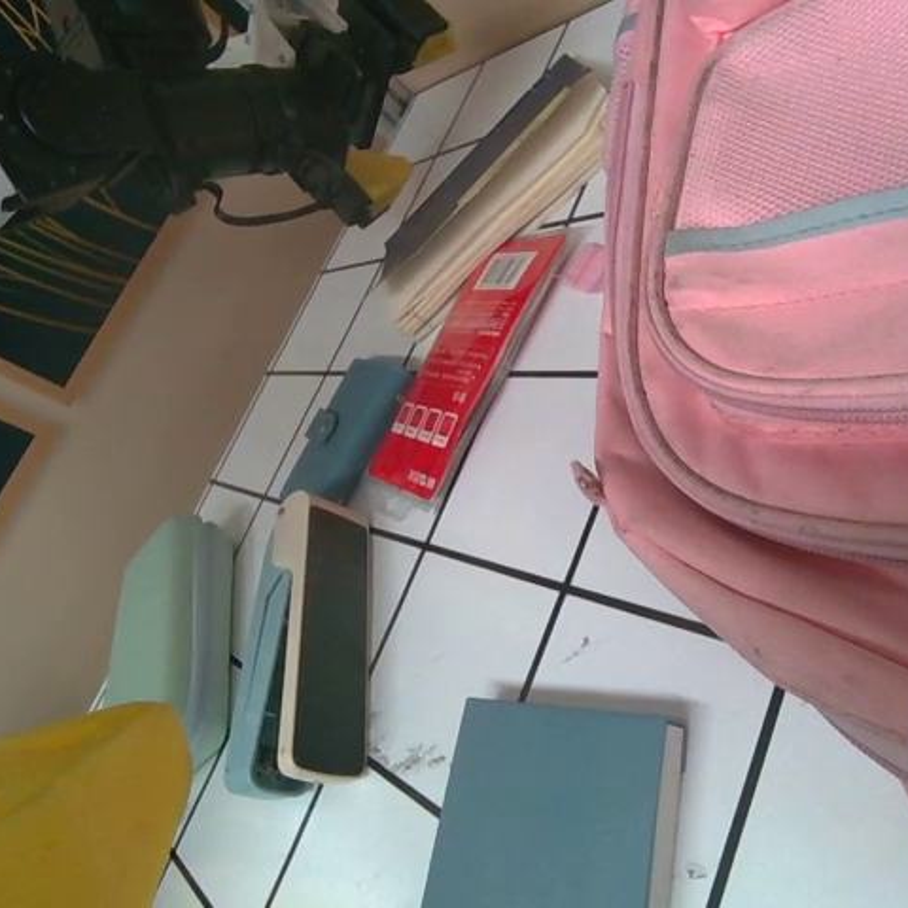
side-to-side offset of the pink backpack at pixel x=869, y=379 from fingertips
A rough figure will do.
3 inches to the right
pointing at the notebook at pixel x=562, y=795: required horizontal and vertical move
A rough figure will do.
0 inches to the right, then 6 inches down
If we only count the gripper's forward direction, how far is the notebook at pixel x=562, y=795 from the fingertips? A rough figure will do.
4 inches
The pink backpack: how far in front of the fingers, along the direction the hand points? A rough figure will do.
4 inches
